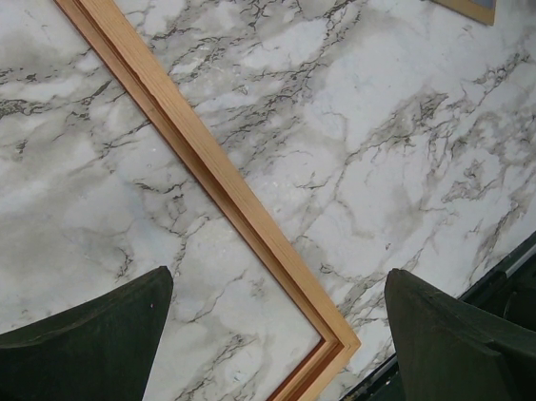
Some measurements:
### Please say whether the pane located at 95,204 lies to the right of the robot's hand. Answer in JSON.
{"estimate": false}

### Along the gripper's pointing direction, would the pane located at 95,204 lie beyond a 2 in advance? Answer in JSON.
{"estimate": true}

